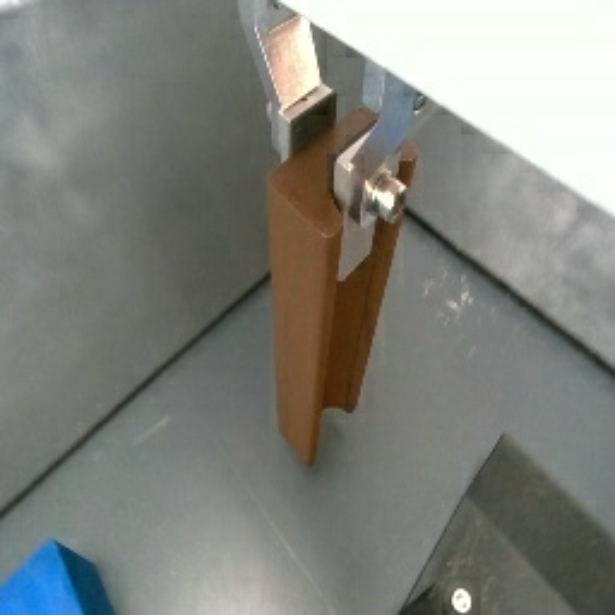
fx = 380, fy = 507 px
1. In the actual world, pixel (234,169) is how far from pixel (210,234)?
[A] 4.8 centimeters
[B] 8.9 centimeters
A
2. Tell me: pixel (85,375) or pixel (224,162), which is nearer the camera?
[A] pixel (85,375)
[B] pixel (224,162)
A
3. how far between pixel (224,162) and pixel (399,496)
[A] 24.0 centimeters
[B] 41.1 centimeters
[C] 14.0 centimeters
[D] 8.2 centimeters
A
